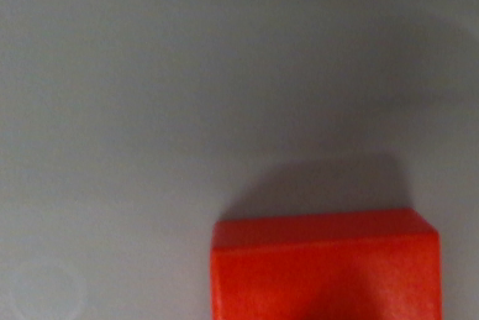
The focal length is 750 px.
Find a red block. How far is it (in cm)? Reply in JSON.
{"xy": [335, 272], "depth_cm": 14.3}
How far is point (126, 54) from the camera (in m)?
0.15
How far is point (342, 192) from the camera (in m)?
0.16
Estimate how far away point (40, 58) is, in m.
0.15
